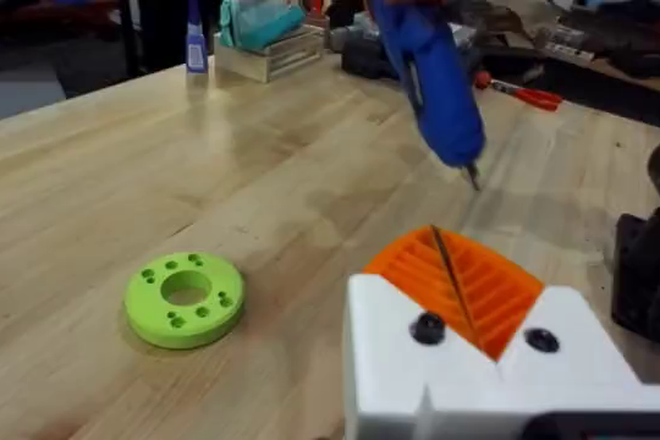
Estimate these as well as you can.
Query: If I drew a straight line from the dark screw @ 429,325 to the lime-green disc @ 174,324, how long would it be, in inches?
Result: roughly 10.2 inches
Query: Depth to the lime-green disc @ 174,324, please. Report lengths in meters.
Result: About 0.325 meters.
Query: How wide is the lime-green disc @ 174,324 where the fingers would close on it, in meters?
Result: Looks like 0.086 meters.
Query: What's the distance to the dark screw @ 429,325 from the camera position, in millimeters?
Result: The depth is 111 millimeters.
